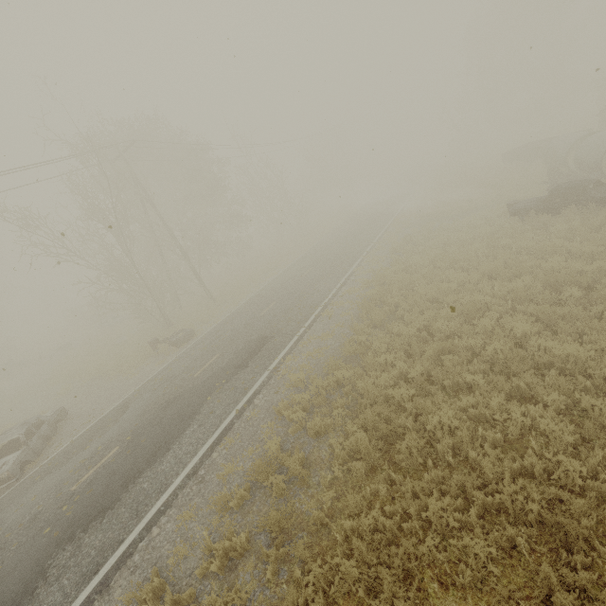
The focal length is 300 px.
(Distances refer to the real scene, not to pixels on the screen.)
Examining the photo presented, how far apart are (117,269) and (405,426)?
20.3m

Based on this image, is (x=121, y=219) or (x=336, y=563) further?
(x=121, y=219)

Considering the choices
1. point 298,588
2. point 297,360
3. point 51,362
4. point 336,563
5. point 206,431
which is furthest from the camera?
point 51,362

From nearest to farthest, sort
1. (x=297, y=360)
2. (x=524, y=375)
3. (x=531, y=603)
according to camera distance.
(x=531, y=603) → (x=524, y=375) → (x=297, y=360)

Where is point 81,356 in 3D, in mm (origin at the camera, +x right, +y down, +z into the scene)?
(-17250, 4174, 23641)

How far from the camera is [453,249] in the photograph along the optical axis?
14438 millimetres

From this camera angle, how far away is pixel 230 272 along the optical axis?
31.4 meters

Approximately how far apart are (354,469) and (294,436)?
76.8 inches

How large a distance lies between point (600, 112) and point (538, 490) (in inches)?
1288

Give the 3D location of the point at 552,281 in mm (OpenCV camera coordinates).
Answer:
(7450, -636, 9047)

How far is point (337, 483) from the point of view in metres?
6.39

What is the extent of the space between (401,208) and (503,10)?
1176 inches

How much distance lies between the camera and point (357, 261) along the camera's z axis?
18891mm

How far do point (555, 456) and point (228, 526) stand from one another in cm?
627

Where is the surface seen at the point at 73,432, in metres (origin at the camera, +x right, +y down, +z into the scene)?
(-9.76, 5.50, 12.88)

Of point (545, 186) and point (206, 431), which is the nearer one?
point (206, 431)

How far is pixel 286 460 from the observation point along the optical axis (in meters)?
6.80

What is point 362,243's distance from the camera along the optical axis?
2225 cm

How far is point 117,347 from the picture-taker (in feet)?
69.8

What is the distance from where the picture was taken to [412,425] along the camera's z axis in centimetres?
669

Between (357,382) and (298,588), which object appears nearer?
(298,588)
